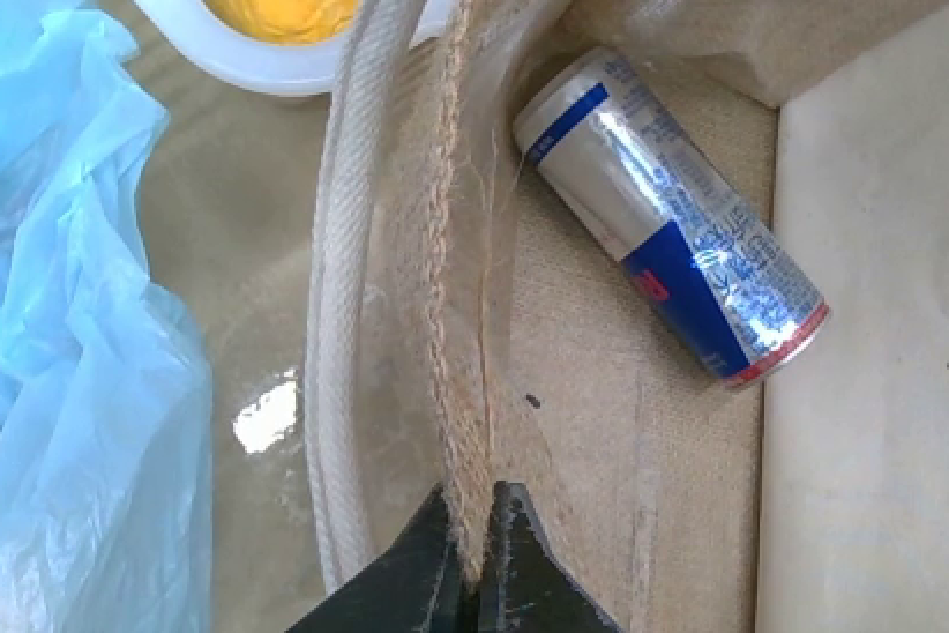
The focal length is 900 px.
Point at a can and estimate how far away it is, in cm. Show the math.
Position in the image: (599, 135)
Edge pixels: (550, 81), (787, 359)
Apparent size = sqrt((787 - 550)**2 + (359 - 81)**2) = 365 px
True size ~ 13.5 cm
Depth = focal length * true size / apparent size = 900 * 13.5 / 365 = 33.3 cm
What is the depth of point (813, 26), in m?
0.320
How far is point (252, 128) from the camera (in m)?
0.342
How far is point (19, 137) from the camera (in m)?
0.248
